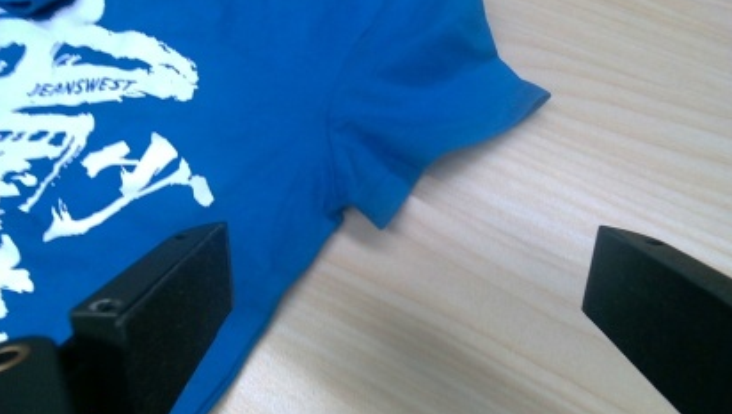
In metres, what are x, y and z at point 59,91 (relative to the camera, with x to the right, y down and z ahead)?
(-0.157, -0.059, 0.198)

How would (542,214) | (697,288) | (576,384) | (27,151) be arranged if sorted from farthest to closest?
(27,151)
(542,214)
(576,384)
(697,288)

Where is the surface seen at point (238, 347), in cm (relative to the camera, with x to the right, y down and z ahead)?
(-4.9, 5.4, 14.8)

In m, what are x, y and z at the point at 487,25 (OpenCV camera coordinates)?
(0.059, -0.087, 0.185)

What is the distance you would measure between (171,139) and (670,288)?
0.632 ft

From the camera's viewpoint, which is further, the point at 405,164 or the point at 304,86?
the point at 304,86

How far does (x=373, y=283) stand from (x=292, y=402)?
0.176 ft

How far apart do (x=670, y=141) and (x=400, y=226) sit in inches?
5.04

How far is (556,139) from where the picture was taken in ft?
0.57

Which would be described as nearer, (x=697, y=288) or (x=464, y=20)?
(x=697, y=288)

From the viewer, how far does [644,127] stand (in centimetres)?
17.4

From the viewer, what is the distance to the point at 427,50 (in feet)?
0.59

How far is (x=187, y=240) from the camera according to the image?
0.266 feet

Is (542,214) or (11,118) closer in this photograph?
(542,214)

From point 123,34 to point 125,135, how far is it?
65mm

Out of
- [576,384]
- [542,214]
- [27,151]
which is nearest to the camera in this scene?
[576,384]

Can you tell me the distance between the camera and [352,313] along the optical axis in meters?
0.15

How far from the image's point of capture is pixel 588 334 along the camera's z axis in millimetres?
145

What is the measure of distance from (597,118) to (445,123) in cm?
7.4

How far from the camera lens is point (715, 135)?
0.17m

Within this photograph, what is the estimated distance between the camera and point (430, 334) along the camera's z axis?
14.8cm

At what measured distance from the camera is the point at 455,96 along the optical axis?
7.14 inches

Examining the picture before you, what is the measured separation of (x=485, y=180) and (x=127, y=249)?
15.8 centimetres
